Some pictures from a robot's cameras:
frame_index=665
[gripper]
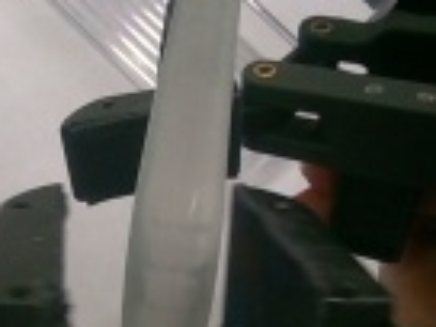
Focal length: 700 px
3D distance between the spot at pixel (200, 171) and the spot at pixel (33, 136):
221 mm.
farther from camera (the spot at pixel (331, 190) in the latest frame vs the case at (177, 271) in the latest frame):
The spot at pixel (331, 190) in the latest frame.
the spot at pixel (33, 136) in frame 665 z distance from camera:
291 mm.
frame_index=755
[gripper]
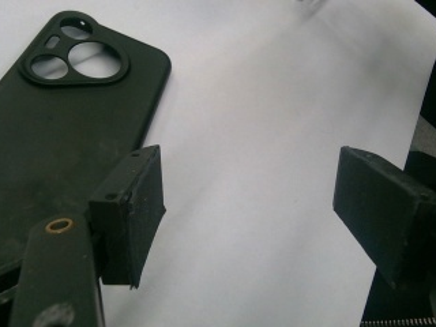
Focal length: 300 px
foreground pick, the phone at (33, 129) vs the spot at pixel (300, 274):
The phone at (33, 129).
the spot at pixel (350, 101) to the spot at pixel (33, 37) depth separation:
90 mm.
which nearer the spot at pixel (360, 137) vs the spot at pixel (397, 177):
The spot at pixel (397, 177).
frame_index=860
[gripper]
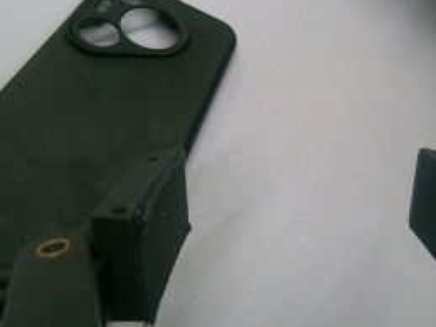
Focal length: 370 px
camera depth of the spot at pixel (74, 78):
165 mm.
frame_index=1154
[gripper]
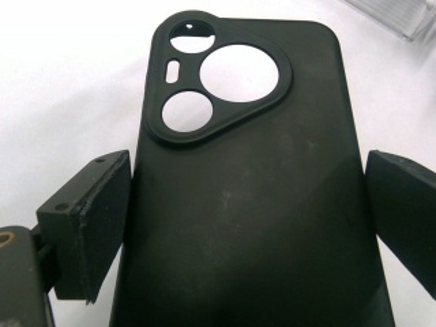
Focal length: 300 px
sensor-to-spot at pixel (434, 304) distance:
163 mm.
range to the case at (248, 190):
83 mm.
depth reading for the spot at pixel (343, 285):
73 mm.
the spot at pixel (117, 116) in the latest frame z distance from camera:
178 mm.
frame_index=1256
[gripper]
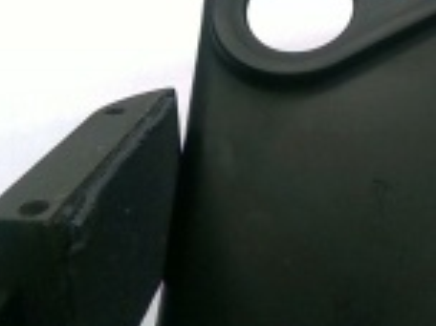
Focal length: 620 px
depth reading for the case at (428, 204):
78 mm.
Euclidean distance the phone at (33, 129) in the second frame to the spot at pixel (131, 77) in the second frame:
63 mm.
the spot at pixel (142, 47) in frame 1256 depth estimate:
303 mm.
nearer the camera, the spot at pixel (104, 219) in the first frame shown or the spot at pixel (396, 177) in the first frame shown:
The spot at pixel (396, 177) in the first frame shown.
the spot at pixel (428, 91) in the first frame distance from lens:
157 mm.
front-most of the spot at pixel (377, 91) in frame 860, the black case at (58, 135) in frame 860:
The black case at (58, 135) in frame 860.
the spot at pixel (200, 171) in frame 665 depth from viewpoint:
84 mm.
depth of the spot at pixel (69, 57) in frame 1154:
191 mm.
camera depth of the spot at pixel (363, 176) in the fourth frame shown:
87 mm.
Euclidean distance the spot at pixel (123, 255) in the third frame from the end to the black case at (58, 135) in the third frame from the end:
94 mm.
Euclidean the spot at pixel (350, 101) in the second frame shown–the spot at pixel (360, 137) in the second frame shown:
39 mm.
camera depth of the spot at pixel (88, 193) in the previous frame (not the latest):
67 mm.
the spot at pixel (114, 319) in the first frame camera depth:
259 mm.
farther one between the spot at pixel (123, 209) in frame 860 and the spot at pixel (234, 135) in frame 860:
The spot at pixel (234, 135) in frame 860.
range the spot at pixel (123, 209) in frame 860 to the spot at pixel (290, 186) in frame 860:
121 mm.
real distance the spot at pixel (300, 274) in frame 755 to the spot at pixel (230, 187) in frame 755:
65 mm.
